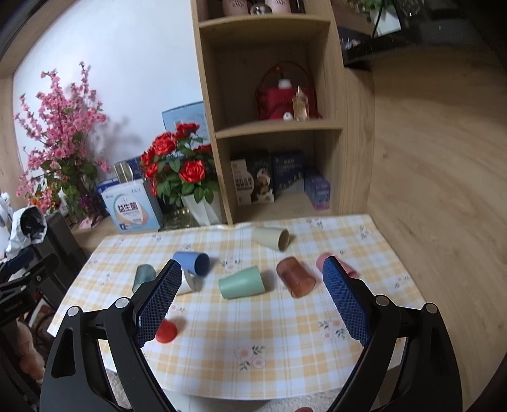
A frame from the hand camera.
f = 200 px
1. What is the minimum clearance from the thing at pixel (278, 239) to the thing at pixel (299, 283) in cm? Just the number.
9
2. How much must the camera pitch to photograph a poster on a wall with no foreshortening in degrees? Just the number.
29
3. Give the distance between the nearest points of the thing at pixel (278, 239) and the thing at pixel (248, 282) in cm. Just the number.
13
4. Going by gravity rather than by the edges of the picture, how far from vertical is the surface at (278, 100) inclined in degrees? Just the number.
5
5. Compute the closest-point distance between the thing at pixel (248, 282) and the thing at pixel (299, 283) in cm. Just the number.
5
